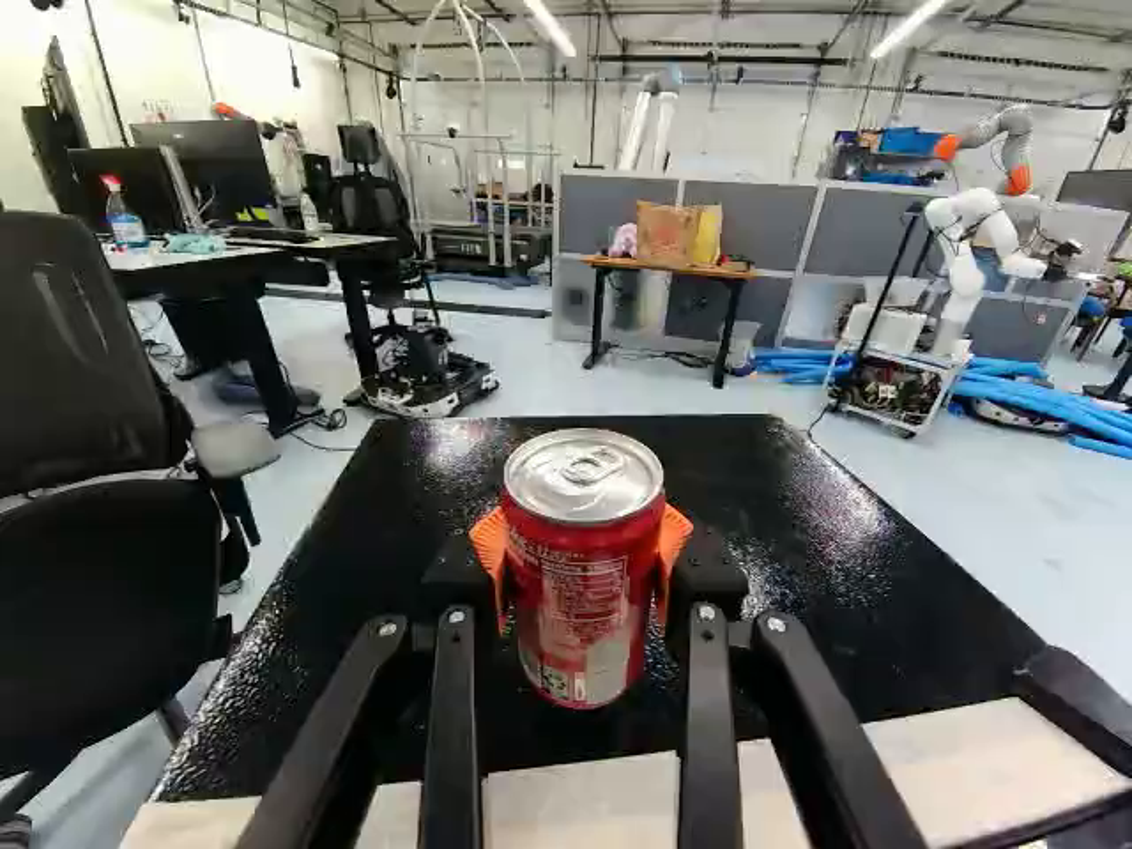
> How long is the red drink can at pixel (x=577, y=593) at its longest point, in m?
0.12 m
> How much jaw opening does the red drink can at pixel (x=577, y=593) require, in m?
0.05 m
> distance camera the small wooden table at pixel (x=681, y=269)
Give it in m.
2.30 m
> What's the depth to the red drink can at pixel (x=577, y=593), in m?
0.15 m
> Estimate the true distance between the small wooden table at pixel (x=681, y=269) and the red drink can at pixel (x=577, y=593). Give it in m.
2.43 m
